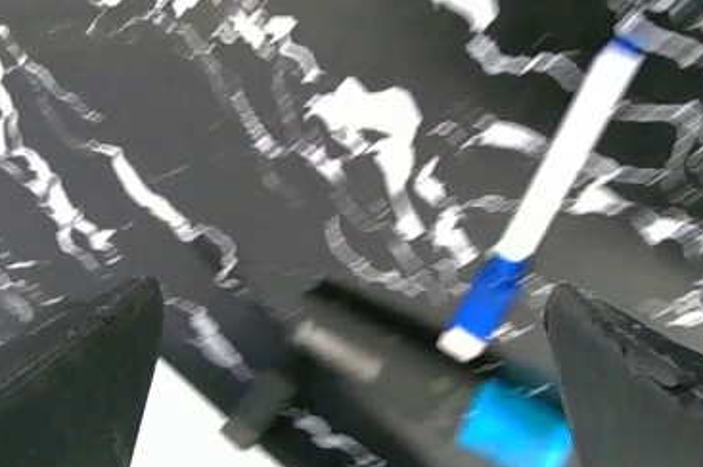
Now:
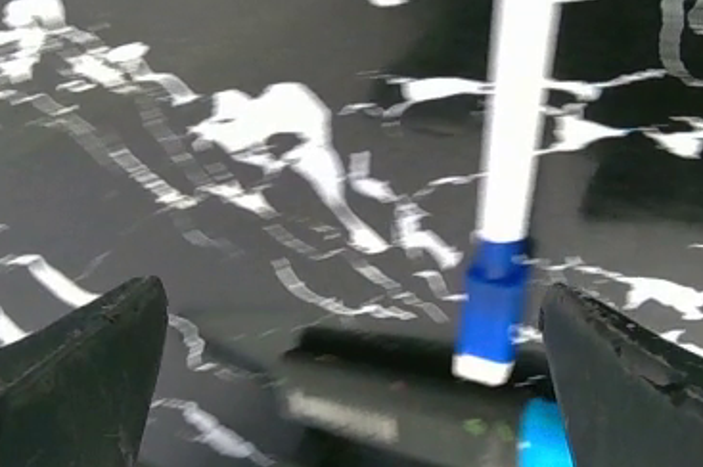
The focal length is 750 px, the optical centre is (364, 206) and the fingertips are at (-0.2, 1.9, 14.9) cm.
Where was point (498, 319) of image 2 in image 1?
[487, 313]
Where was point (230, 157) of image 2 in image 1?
[328, 133]
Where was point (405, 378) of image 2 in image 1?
[397, 336]
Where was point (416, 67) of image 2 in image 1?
[503, 111]
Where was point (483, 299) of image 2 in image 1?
[481, 296]
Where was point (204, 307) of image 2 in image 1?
[250, 236]
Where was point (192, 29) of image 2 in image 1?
[339, 28]
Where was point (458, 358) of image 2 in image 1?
[446, 334]
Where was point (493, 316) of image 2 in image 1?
[484, 310]
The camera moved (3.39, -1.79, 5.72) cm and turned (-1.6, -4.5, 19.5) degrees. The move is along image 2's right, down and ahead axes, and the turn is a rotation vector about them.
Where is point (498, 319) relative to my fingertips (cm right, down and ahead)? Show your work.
In image 1: (487, 313)
Lens distortion: small
Corrected for the turn = (487, 313) rotated by (1.6, 4.5, -19.5) degrees = (573, 236)
Disparity in y = 236 - 319 = -83 px
Pixels from centre = 236 - 206 = 30 px
Depth = (focal length * move down - pixels from centre * move ahead) / disparity = (750 * (-1.79) - 30 * 5.72) / (-83) = (-1342.5 - 171.6) / (-83) = -1514.1 / (-83) = 18.2 cm
Right of the camera = (x - centre x) * depth / focal length = (498 - 364) * 18.2 / 750 = 3.3 cm
Down from the camera = (y - centre y) * depth / focal length = (319 - 206) * 18.2 / 750 = 2.7 cm
From the fingertips = (right, down, depth) - fingertips = (3.3, 2.7, 18.2) - (-0.2, 1.9, 14.9) = (3.5, 0.8, 3.3) cm
Would closing now pinch that exact spot? no
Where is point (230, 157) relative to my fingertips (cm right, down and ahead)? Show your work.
In image 1: (328, 133)
Lens distortion: small
Corrected for the turn = (328, 133) rotated by (1.6, 4.5, -19.5) degrees = (360, 119)
Disparity in x = 360 - 230 = 130 px
Pixels from centre = 360 - 364 = -4 px
Depth = (focal length * move right - pixels from centre * move ahead) / disparity = (750 * 3.39 - (-4) * 5.72) / 130 = (2542.5 - (-22.88)) / 130 = 2565.38 / 130 = 19.7 cm
Right of the camera = (x - centre x) * depth / focal length = (230 - 364) * 19.7 / 750 = -3.5 cm
Down from the camera = (y - centre y) * depth / focal length = (157 - 206) * 19.7 / 750 = -1.3 cm
From the fingertips = (right, down, depth) - fingertips = (-3.5, -1.3, 19.7) - (-0.2, 1.9, 14.9) = (-3.3, -3.2, 4.8) cm
Would closing now pinch that exact spot? no
